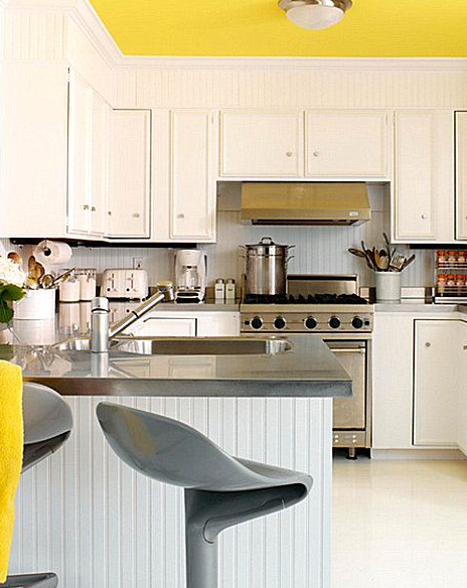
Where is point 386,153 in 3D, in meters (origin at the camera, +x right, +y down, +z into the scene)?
(0.99, -0.91, 5.10)

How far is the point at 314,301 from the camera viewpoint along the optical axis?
4899 millimetres

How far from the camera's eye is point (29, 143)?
4044 millimetres

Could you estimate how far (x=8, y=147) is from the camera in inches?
159

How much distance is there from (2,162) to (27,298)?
804 millimetres

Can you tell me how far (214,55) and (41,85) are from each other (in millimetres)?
1416

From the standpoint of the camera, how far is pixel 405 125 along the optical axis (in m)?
5.09

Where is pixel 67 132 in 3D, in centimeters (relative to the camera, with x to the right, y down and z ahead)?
(-86, -84, 409)

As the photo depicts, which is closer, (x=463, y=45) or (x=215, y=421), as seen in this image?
(x=215, y=421)

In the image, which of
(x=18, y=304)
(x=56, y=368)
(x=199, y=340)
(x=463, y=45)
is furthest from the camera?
(x=463, y=45)

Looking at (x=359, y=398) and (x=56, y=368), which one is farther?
(x=359, y=398)

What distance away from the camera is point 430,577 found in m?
3.17

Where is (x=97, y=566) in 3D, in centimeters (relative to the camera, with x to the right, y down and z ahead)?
(-37, 74, 220)

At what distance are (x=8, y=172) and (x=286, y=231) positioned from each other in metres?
2.10

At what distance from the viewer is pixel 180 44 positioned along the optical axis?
474 cm

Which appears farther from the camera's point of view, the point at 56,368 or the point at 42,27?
the point at 42,27

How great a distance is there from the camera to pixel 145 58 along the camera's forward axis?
5080 millimetres

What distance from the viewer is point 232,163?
514 centimetres

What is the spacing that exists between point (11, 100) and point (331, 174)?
2.09 m

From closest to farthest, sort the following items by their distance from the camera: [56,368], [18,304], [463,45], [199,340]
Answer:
[56,368], [199,340], [18,304], [463,45]

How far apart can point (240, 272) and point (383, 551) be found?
2.48 m

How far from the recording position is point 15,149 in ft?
13.3

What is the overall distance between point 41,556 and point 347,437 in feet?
9.62
